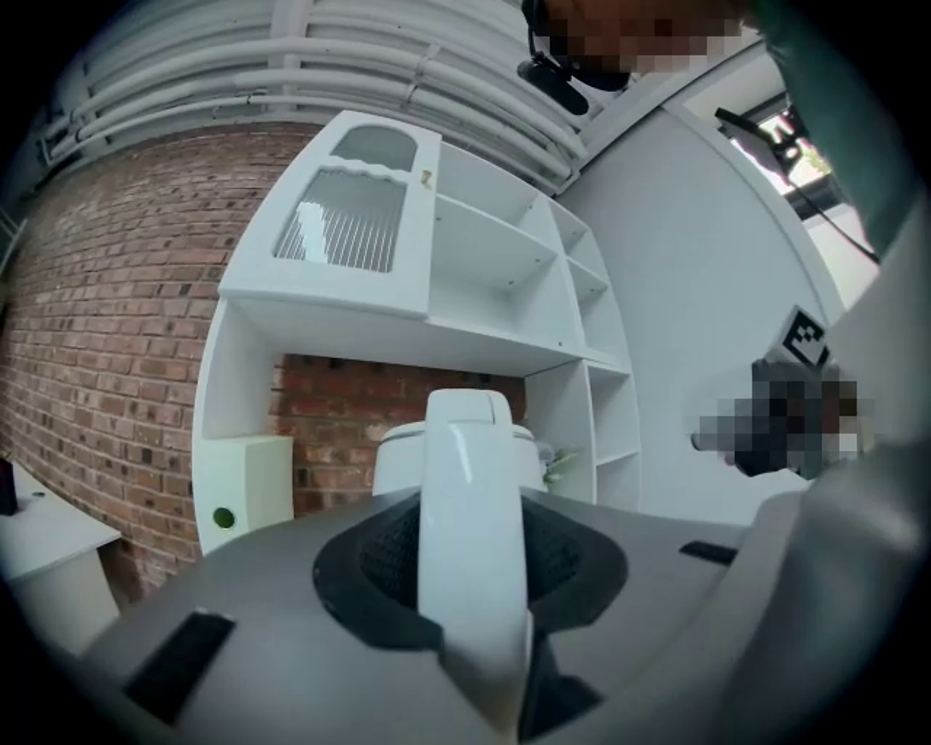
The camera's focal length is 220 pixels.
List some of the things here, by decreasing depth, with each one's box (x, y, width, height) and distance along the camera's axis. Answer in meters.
- green plant: [543, 450, 36, 36]; 0.554 m
- white cabinet: [193, 112, 446, 438]; 0.317 m

